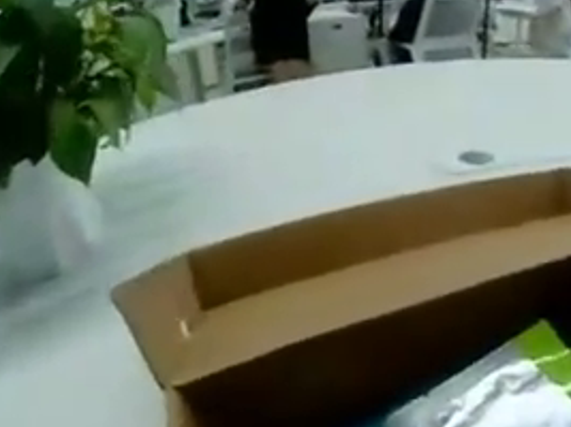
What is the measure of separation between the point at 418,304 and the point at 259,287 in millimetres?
159

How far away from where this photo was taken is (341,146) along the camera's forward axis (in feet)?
1.845

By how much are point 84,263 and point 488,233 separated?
392mm

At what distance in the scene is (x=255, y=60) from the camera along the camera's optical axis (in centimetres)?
277.2

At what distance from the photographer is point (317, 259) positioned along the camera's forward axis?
30.2 centimetres

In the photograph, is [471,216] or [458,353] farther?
[471,216]

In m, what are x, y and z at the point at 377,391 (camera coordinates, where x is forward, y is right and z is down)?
(0.164, 0.034, 0.070)

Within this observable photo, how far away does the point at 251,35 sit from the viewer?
2707 millimetres

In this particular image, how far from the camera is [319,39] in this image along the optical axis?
2.865m

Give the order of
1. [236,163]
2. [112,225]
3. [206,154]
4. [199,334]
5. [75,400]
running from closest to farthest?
[199,334] → [75,400] → [112,225] → [236,163] → [206,154]

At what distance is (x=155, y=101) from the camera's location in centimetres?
49.6

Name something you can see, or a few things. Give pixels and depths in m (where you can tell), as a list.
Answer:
- open brown cardboard box (396, 235): 0.306 m
- potted green plant (33, 86)

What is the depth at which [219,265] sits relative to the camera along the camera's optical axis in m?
0.297

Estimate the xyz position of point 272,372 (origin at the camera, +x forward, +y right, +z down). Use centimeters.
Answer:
(15.1, -0.6, 5.4)

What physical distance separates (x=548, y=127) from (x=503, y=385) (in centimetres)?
51.7

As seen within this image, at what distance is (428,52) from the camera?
8.321 feet

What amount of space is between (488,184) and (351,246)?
0.114m

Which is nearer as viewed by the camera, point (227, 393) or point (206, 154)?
point (227, 393)
